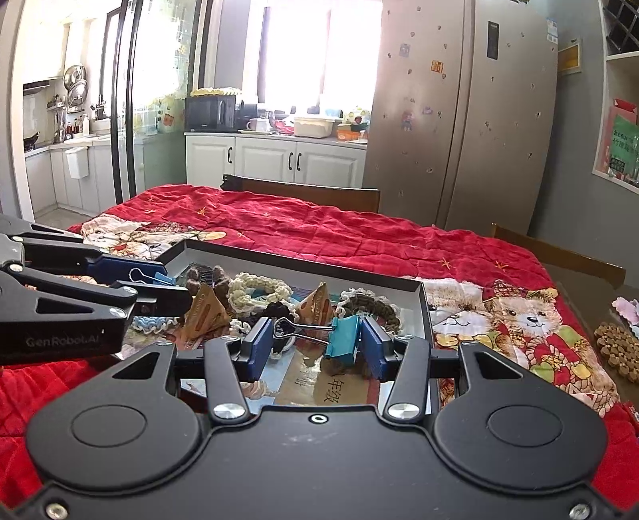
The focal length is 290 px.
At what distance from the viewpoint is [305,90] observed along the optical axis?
2026 millimetres

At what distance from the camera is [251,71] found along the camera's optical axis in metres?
2.003

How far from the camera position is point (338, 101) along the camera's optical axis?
6.446 feet

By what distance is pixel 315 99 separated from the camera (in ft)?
6.676

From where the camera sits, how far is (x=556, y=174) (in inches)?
41.55

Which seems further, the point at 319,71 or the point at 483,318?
the point at 319,71

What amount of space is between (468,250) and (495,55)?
1.123 meters

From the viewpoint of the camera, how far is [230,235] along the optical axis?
48.9cm

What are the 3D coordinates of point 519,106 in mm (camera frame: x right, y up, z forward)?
(933, 671, 1020)

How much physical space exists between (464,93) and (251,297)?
4.289 ft

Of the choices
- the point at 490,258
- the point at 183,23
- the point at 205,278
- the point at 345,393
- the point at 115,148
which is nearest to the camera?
the point at 345,393

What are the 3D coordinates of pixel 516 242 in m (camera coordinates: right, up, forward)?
(0.492, 0.023, 0.616)

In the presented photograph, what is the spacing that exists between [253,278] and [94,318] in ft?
0.783

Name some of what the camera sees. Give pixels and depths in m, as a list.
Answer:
- teal binder clip (344,334): 0.138 m
- red cartoon-print cloth (360,236): 0.525 m
- black-rimmed tray (304,262): 0.354 m

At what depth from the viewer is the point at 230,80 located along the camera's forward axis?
2.030 meters

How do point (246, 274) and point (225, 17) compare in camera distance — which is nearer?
point (246, 274)

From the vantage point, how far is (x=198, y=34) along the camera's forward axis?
1.771 m

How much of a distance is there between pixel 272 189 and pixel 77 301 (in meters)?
0.772
